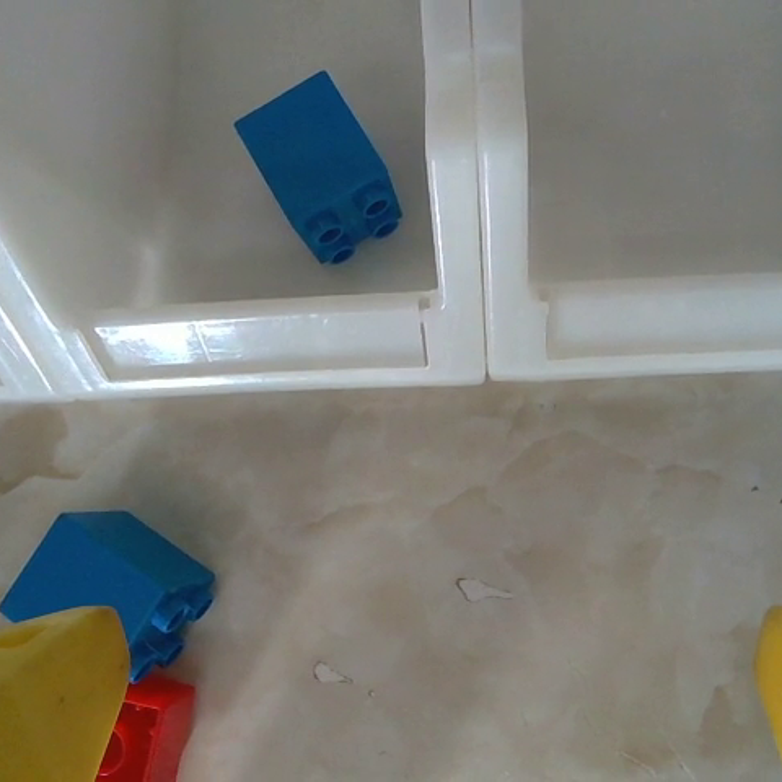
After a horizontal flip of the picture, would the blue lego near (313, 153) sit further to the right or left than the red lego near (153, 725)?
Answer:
left
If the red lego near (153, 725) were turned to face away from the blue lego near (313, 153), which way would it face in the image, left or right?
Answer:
left
